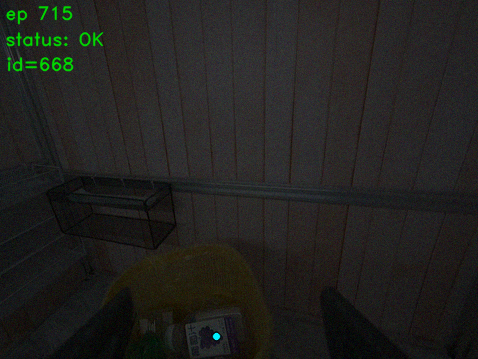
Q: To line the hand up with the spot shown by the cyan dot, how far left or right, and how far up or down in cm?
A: Left: 2.2 cm, then down: 28.9 cm
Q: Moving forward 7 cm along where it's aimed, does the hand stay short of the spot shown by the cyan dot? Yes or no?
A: Yes
